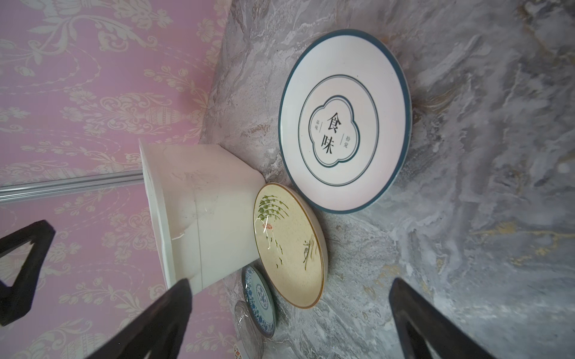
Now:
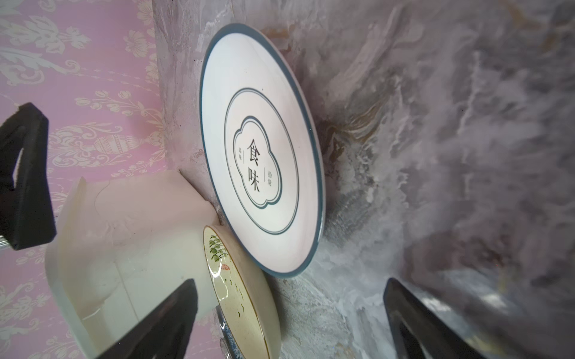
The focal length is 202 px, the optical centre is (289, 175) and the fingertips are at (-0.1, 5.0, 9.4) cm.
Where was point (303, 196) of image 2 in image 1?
[380, 153]
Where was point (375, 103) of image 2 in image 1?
[451, 88]
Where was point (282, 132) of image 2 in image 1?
[370, 106]
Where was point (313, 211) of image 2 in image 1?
[393, 157]
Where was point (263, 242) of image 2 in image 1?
[327, 193]
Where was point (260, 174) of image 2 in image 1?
[337, 139]
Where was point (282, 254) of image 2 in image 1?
[347, 198]
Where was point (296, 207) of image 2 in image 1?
[370, 161]
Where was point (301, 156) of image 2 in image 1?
[386, 123]
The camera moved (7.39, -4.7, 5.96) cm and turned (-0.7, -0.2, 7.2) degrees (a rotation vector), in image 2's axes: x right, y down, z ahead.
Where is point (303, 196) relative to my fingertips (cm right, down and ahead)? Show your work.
Match in image 1: (380, 153)
Lens distortion: small
With the camera's turn undone = (380, 153) rotated by (0.7, 0.2, -7.2) degrees = (377, 139)
Disparity in x = 377 − 303 = 74 px
Pixels from centre = 377 − 289 = 88 px
Depth = (focal length × move right − pixels from centre × move ahead) ÷ disparity = (202 × 7.39 − 88 × 5.96) ÷ 74 = (1492.78 − 524.48) ÷ 74 = 968.3 ÷ 74 = 13.1 cm
Right of the camera = (x − centre x) × depth ÷ focal length = (303 − 289) × 13.1 ÷ 202 = 0.9 cm
Down from the camera = (y − centre y) × depth ÷ focal length = (196 − 175) × 13.1 ÷ 202 = 1.4 cm
Offset = (right, down, depth) − fingertips = (0.9, 1.4, 13.1) − (-0.1, 5.0, 9.4) = (1.0, -3.6, 3.7) cm
Would the fingertips close on that exact spot? no
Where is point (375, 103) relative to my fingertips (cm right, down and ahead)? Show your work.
Match in image 1: (451, 88)
Lens distortion: small
With the camera's turn undone = (451, 88) rotated by (0.7, 0.2, -7.2) degrees = (441, 65)
Disparity in x = 441 − 375 = 66 px
Pixels from centre = 441 − 289 = 152 px
Depth = (focal length × move right − pixels from centre × move ahead) ÷ disparity = (202 × 7.39 − 152 × 5.96) ÷ 66 = (1492.78 − 905.92) ÷ 66 = 586.86 ÷ 66 = 8.9 cm
Right of the camera ≈ 3.8 cm
Down from the camera ≈ -3.0 cm
Offset = (right, down, depth) − fingertips = (3.8, -3.0, 8.9) − (-0.1, 5.0, 9.4) = (3.9, -8.0, -0.5) cm
Would the fingertips close on that exact spot? no
